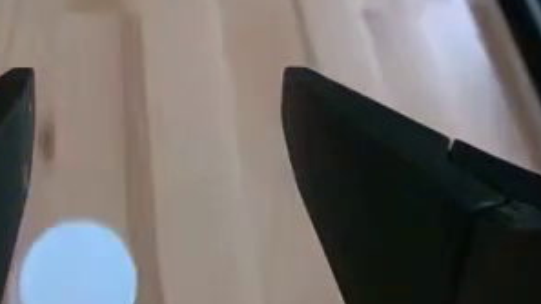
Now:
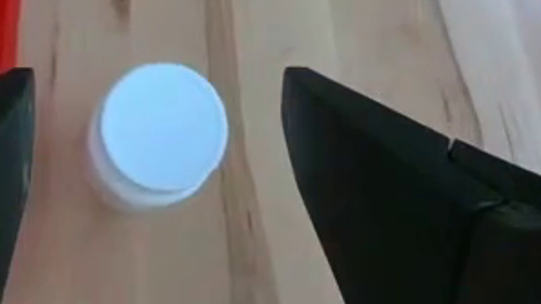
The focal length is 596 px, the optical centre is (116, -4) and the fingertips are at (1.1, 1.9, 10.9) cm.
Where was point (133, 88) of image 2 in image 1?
[50, 247]
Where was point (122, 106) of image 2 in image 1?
[40, 264]
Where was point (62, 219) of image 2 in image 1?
out of view
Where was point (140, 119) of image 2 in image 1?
[58, 276]
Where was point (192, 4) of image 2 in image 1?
[112, 147]
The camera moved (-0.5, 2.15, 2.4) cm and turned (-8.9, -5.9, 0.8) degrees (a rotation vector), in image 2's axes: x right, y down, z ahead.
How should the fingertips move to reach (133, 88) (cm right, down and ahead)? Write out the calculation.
In image 1: (50, 247)
Lens distortion: small
Corrected for the turn = (50, 247) rotated by (8.9, 5.9, -0.8) degrees = (116, 143)
Disparity in y = 143 - 88 = 55 px
Pixels from centre = 143 - (-4) = 147 px
Depth = (focal length * move down - pixels from centre * move ahead) / disparity = (596 * 2.15 - 147 * 2.4) / 55 = (1281.4 - 352.8) / 55 = 928.6 / 55 = 16.9 cm
Right of the camera = (x - centre x) * depth / focal length = (133 - 116) * 16.9 / 596 = 0.5 cm
Down from the camera = (y - centre y) * depth / focal length = (88 - (-4)) * 16.9 / 596 = 2.6 cm
From the fingertips = (right, down, depth) - fingertips = (0.5, 2.6, 16.9) - (1.1, 1.9, 10.9) = (-0.6, 0.7, 6.0) cm
Between the fingers? no
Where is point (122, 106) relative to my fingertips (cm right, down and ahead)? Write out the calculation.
In image 1: (40, 264)
Lens distortion: small
Corrected for the turn = (40, 264) rotated by (8.9, 5.9, -0.8) degrees = (107, 158)
Disparity in y = 158 - 106 = 52 px
Pixels from centre = 158 - (-4) = 162 px
Depth = (focal length * move down - pixels from centre * move ahead) / disparity = (596 * 2.15 - 162 * 2.4) / 52 = (1281.4 - 388.8) / 52 = 892.6 / 52 = 17.2 cm
Right of the camera = (x - centre x) * depth / focal length = (122 - 116) * 17.2 / 596 = 0.2 cm
Down from the camera = (y - centre y) * depth / focal length = (106 - (-4)) * 17.2 / 596 = 3.2 cm
From the fingertips = (right, down, depth) - fingertips = (0.2, 3.2, 17.2) - (1.1, 1.9, 10.9) = (-0.9, 1.3, 6.3) cm
Between the fingers? no
